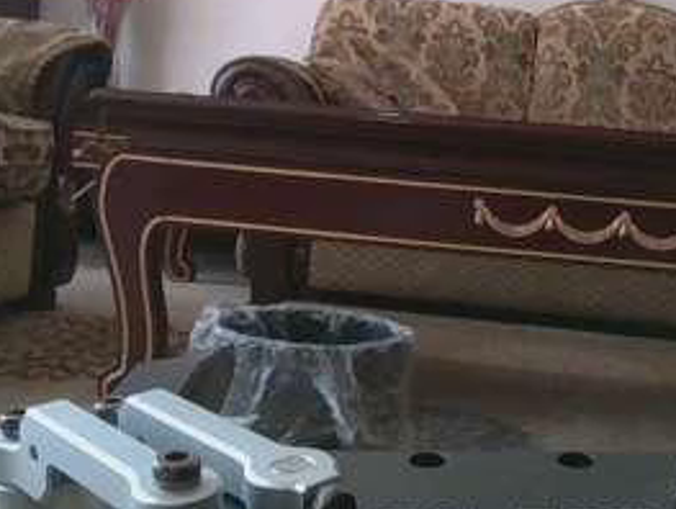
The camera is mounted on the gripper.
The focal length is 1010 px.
Q1. What's the camera's distance to the bin at x=299, y=371?
A1. 1.0 m

Q2. Depth reading at the point at x=134, y=271?
A2. 1.7 m

Q3. What depth would a depth sensor at the camera report for the point at x=471, y=237?
A3. 1.5 m

Q4. I'd like to know the distance between the point at x=607, y=260 and the bin at x=299, y=371.
A4. 0.7 m

Q5. Is the point at x=541, y=88 or the point at x=651, y=371 the nearer one?
A5. the point at x=651, y=371

Q6. Check whether the distance from the camera to the point at x=607, y=260 exceeds 2 m. Reply YES or NO.
A6. NO

Q7. Of the two, the point at x=569, y=26 and the point at x=561, y=147, which one is farther back?
A7. the point at x=569, y=26

